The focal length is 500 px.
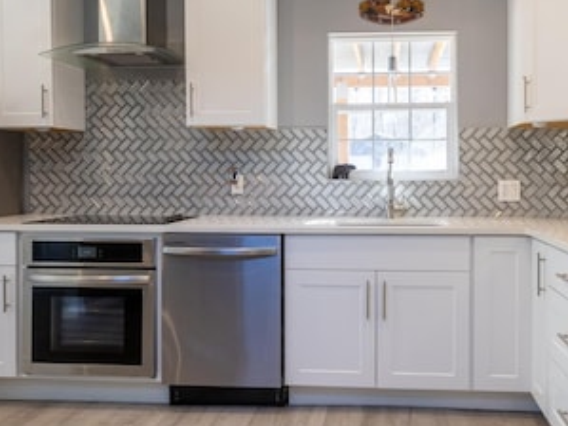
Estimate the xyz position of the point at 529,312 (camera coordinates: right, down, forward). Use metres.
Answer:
(1.20, 0.48, 2.35)

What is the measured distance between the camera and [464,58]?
2.89 meters

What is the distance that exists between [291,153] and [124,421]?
1.67 metres

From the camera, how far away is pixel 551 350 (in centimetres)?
206

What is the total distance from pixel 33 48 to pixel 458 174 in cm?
261

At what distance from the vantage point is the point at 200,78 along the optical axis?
2.91 m

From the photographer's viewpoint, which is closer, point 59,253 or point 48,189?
point 59,253

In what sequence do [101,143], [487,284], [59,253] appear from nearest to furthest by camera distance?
[487,284] < [59,253] < [101,143]

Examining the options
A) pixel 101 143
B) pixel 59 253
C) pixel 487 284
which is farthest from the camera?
pixel 101 143

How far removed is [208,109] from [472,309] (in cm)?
179

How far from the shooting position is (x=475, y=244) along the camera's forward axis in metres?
2.40

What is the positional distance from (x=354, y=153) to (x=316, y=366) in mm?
1295

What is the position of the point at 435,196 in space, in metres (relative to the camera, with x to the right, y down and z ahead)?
(0.95, -0.10, 2.98)

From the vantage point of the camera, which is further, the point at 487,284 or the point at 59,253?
the point at 59,253

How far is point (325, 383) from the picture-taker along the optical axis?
2609 mm

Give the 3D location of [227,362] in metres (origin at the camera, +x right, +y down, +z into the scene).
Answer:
(-0.26, 0.74, 2.67)

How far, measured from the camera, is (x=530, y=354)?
2349 mm

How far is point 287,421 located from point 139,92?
2.15 metres

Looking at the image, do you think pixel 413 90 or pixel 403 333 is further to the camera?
pixel 413 90

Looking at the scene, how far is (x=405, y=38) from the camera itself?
299cm

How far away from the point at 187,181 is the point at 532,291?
6.96ft

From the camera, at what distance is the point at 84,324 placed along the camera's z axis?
283cm

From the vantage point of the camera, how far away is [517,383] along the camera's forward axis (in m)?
2.39
